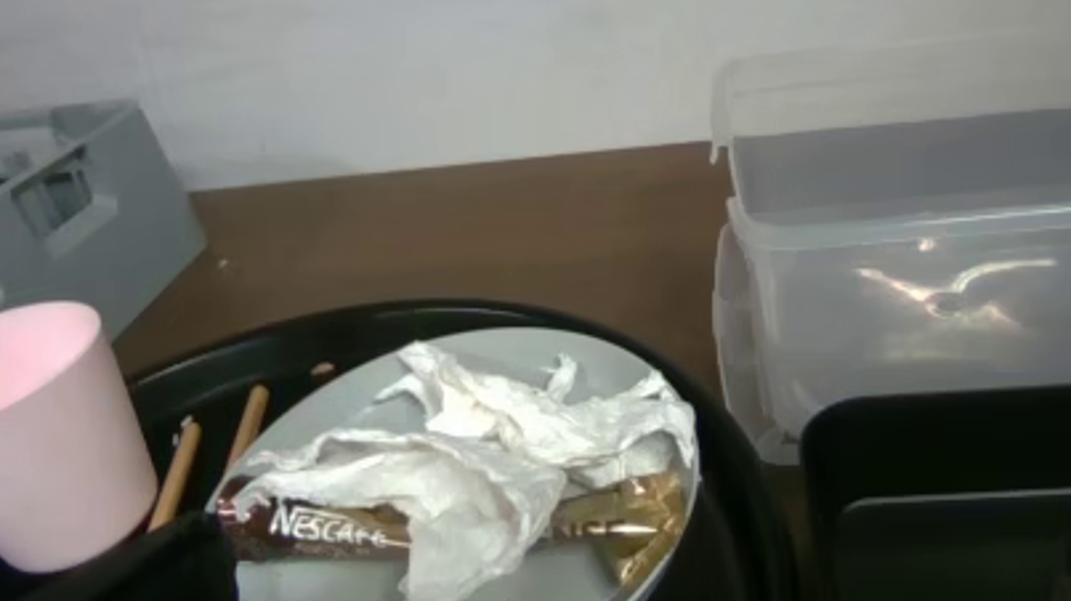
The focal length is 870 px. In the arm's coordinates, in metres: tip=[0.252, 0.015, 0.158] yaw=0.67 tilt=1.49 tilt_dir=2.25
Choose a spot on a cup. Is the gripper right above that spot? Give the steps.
Cup: at (1, 416)
Where the gripper would land: below the image
Error right in the image: about -0.228 m
Error up in the image: about 0.154 m
Image right, in the arm's axes = (cos(yaw), sin(yaw)) = (cos(0.67), sin(0.67)) = (0.784, 0.621)
Image up, in the arm's axes = (-sin(yaw), cos(yaw)) = (-0.621, 0.784)
Move = error right * image right + error up * image up = -0.228 * (0.784, 0.621) + 0.154 * (-0.621, 0.784) = (-0.274, -0.021) m
New position = tip + move = (0.252, 0.015) + (-0.274, -0.021) = (-0.022, -0.006) m
Length of the move = sqrt((-0.274)^2 + (-0.021)^2) = 0.275 m
Lined up (within 0.02 m)? 0.275 >= 0.02, so no
